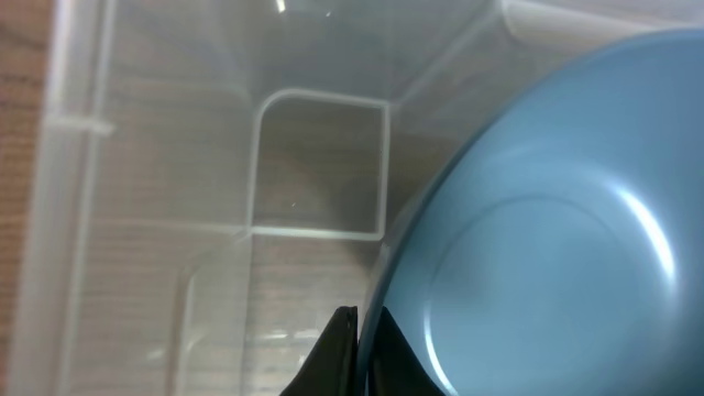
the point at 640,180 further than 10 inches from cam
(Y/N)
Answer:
N.
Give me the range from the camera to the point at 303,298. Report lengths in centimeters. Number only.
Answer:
18.7
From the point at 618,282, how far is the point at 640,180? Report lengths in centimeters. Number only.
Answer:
4.0
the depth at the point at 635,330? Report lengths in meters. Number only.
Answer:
0.139
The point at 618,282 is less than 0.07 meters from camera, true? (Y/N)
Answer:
N.
